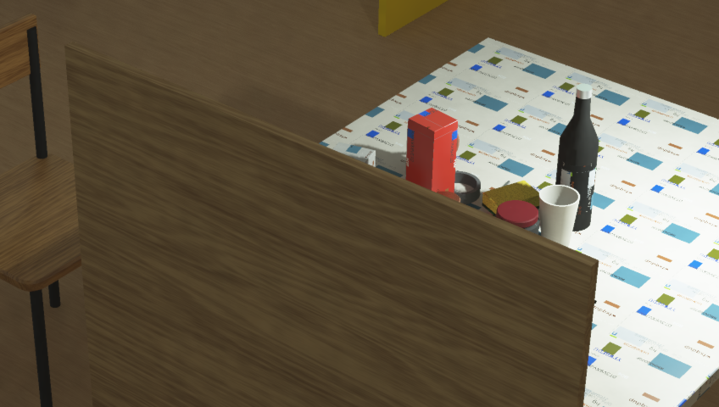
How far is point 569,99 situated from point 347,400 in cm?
122.3

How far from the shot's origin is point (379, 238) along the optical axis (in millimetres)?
2779

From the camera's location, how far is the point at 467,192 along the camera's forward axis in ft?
11.77

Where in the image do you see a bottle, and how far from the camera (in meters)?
(579,156), 3.426 meters

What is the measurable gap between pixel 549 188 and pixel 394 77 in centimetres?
245.6

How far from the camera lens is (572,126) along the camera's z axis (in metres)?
3.42

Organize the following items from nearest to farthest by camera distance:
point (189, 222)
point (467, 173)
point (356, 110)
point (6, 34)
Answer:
point (189, 222), point (467, 173), point (6, 34), point (356, 110)

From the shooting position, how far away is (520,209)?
134.09 inches

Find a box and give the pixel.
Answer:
(431, 150)

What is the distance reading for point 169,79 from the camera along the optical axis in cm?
582.8

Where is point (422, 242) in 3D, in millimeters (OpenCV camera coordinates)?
(96, 60, 2723)

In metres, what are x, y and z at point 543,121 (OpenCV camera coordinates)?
(0.397, -0.177, 3.883)

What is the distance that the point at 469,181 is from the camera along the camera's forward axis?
3.65m

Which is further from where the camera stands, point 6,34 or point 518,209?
point 6,34

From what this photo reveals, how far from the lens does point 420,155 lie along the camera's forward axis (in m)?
3.47

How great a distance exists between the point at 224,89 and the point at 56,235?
1.65 metres

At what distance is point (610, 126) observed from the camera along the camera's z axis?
3.87 metres

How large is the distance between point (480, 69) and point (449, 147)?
2.112 ft

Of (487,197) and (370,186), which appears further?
(487,197)
